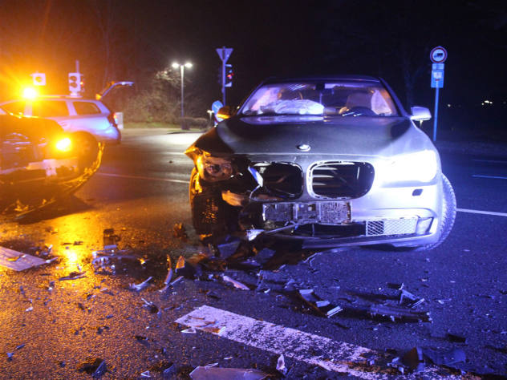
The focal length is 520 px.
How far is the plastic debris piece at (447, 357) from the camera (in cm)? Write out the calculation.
Opposite edges: (423, 355), (466, 355)
Actual size ≈ 23.0 cm
Size in the image = 466 - 423 = 43 px
Depth = focal length * actual size / size in the image = 520 * 23.0 / 43 = 278.1 cm
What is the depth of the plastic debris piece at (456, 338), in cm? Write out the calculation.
Opposite edges: (446, 337), (466, 339)
Actual size ≈ 11.7 cm
Size in the image = sqrt((466 - 446)^2 + (339 - 337)^2) = 20 px
Depth = focal length * actual size / size in the image = 520 * 11.7 / 20 = 304.2 cm
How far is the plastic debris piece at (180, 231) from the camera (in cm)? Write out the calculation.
Opposite edges: (181, 222), (181, 239)
Actual size ≈ 18.2 cm
Size in the image = 239 - 222 = 17 px
Depth = focal length * actual size / size in the image = 520 * 18.2 / 17 = 556.7 cm
